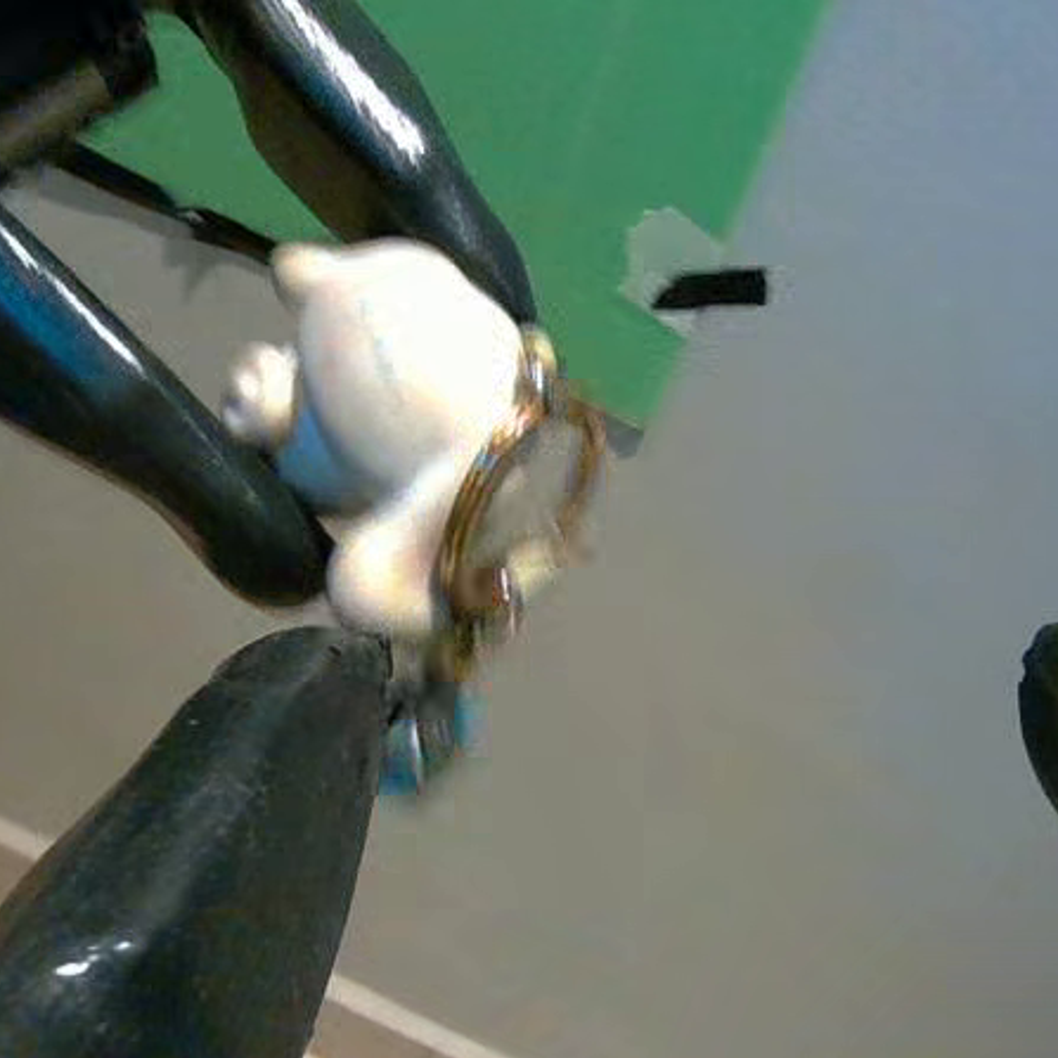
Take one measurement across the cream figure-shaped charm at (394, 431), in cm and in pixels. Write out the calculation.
True span ≈ 4.1 cm
Edges: (295, 335), (548, 581)
Span in pixels = √((548 − 295)² + (581 − 335)²) = 353 px
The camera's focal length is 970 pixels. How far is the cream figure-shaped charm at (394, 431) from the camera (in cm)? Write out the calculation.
Distance from the camera = focal length × true span ÷ span in pixels = 970 × 4.1 ÷ 353 = 11.3 cm
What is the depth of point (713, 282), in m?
0.45
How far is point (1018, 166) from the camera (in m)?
0.40
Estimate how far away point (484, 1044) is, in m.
0.81
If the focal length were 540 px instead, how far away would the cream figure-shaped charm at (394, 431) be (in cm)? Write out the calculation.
Distance from the camera = focal length × true span ÷ span in pixels = 540 × 4.1 ÷ 353 = 6.3 cm
